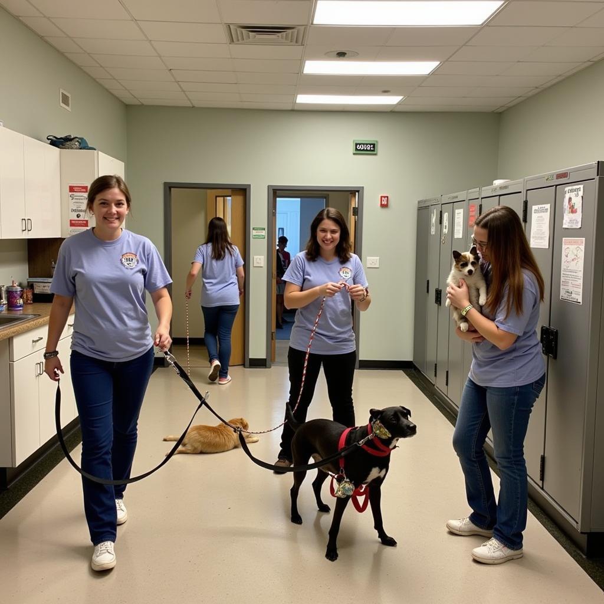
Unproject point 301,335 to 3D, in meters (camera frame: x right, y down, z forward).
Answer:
(0.00, 0.18, 3.19)

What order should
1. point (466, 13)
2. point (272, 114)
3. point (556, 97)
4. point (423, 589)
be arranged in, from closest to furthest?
1. point (423, 589)
2. point (466, 13)
3. point (556, 97)
4. point (272, 114)

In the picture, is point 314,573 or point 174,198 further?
point 174,198

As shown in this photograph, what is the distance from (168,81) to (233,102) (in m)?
0.97

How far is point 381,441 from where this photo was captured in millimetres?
2412

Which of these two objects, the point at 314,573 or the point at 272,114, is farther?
the point at 272,114

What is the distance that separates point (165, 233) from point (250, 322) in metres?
1.36

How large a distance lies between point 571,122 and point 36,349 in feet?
14.7

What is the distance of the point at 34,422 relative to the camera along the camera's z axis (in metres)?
3.40

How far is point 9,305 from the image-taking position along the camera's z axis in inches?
151

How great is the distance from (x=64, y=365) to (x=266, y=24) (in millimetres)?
2590

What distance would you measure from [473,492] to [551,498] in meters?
0.50

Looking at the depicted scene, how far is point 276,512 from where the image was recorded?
10.1 feet

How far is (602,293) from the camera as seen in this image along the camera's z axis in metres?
2.55

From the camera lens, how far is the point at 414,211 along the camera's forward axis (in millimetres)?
6645

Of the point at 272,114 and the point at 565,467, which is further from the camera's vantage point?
the point at 272,114

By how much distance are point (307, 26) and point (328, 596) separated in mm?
3345

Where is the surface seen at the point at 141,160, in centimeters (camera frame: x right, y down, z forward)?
(-174, -154, 646)

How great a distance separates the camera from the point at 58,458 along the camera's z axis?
376cm

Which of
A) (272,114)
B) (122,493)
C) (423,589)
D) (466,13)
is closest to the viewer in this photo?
(423,589)

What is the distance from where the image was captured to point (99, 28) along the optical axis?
3.99m

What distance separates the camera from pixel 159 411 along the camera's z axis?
192 inches

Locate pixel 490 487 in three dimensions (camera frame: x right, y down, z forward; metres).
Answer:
(0.87, 0.86, 2.76)
